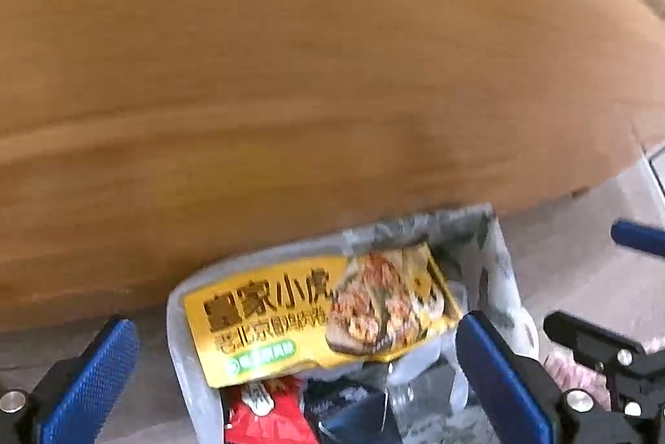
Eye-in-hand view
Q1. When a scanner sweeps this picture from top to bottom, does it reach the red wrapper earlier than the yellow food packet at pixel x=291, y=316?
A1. No

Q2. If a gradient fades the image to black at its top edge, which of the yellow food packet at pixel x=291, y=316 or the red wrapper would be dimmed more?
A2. The yellow food packet

